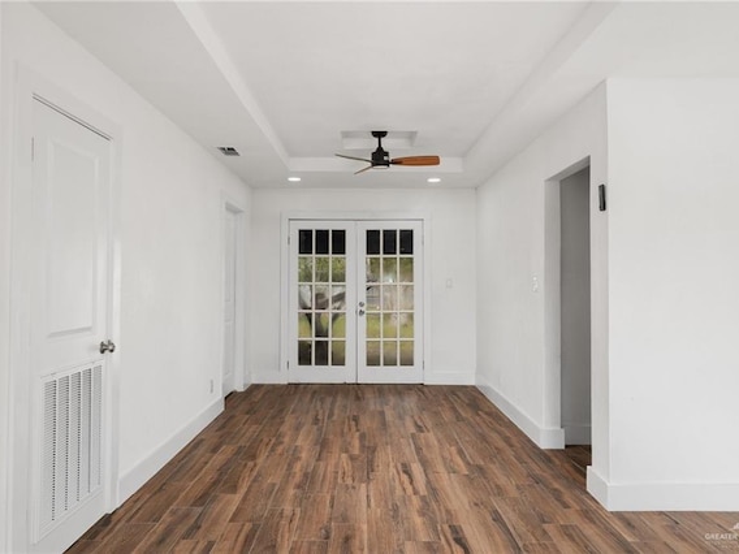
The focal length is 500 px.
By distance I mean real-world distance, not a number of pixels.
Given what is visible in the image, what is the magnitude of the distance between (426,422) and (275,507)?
2037 millimetres

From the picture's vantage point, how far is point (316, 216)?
6.19m

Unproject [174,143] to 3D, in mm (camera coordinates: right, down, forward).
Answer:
(-1413, -968, 3617)

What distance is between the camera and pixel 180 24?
2.20 metres

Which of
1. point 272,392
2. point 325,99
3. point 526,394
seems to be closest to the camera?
point 325,99

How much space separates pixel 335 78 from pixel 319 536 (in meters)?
2.66

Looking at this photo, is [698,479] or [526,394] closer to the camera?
[698,479]

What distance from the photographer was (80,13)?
6.88ft

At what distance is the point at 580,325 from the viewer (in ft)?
13.5

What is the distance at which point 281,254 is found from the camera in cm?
619

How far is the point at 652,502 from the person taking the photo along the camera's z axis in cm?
281

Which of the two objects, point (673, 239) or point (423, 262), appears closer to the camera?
point (673, 239)

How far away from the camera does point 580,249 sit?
408 centimetres

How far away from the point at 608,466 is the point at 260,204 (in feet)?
15.5

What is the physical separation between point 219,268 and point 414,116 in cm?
228

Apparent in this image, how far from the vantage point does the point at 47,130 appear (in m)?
2.18

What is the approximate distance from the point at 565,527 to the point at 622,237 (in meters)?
1.60

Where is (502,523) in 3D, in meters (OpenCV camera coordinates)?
(0.70, 1.29, 2.63)

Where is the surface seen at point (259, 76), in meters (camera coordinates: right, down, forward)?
(-0.70, -1.27, 3.16)

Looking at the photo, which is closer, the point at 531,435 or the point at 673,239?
the point at 673,239

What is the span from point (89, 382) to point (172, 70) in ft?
5.57

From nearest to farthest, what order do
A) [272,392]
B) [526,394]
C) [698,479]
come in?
[698,479], [526,394], [272,392]

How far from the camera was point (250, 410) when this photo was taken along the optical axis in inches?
193
